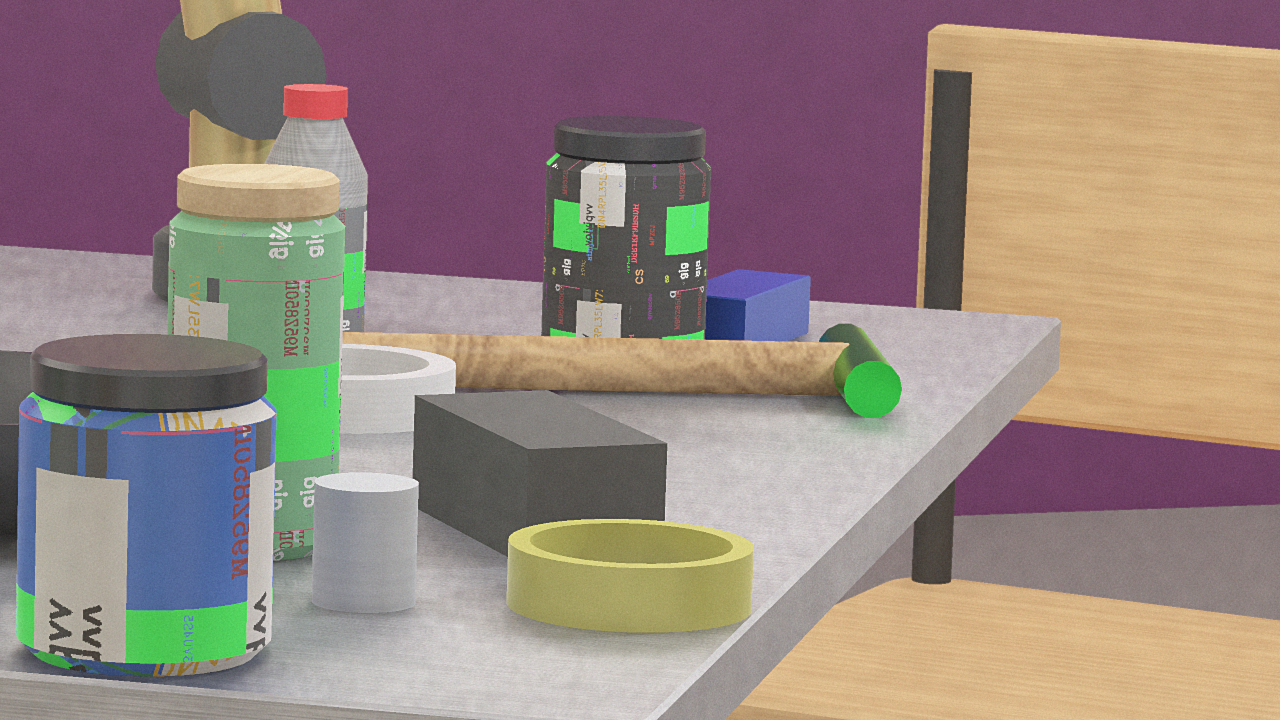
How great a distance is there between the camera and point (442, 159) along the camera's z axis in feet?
19.239

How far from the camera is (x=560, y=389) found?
2.323m

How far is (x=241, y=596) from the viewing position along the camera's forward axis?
1.727 meters

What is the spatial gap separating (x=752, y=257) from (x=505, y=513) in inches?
160.67

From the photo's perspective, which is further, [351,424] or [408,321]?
[408,321]

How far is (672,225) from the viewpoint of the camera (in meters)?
2.371

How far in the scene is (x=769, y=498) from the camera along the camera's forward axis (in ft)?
6.830

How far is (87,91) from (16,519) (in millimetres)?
3811

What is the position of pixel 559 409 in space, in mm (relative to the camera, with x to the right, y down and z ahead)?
(-32, 20, 2010)

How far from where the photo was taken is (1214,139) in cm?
336.7

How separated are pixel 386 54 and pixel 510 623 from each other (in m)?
4.029

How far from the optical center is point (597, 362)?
2.314 metres

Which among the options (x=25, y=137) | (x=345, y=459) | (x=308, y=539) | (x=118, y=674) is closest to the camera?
(x=118, y=674)

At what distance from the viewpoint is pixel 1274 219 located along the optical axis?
3356 millimetres

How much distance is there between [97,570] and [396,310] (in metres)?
0.853

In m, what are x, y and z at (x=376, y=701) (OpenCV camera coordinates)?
(-0.090, 0.116, 1.694)

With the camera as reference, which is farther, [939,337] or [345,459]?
[939,337]
